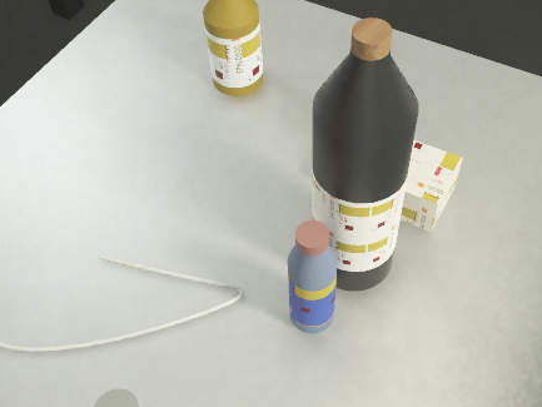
The estimated depth of the surface at (366, 206) from the camera is six hundred thirty-five millimetres.
The estimated depth of the surface at (413, 192) from the camera is seven hundred sixty-four millimetres.
The estimated depth of the surface at (100, 405) from the camera is four hundred fifty millimetres.
The estimated depth of the surface at (507, 108) from the camera is nine hundred four millimetres.
The estimated depth of the surface at (220, 18) from the camera is eight hundred forty-nine millimetres.
